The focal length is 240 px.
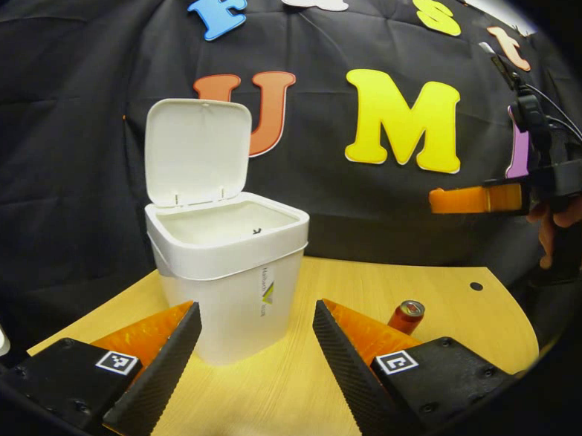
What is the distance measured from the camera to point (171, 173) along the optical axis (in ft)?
1.069

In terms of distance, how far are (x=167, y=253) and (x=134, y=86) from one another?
73.7 centimetres

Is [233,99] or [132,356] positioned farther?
[233,99]

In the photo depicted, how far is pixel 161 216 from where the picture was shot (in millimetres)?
322

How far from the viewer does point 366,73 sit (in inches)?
19.94

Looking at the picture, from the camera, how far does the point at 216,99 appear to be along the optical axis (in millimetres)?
586

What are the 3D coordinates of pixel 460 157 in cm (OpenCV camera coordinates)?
(49.6, -18.6, 53.7)

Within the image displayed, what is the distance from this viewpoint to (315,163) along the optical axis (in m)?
0.617

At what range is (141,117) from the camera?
584 mm

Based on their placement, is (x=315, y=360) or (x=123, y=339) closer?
(x=123, y=339)

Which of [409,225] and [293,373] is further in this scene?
[409,225]

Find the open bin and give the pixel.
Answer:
(227, 273)

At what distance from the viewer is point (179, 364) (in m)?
0.088

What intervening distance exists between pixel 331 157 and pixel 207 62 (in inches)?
20.27

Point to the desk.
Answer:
[458, 307]

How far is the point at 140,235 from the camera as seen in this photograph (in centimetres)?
74.2

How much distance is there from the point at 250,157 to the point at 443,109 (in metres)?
0.588

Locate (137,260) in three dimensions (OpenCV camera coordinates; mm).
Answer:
(-568, 188, 742)

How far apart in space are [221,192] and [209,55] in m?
0.560
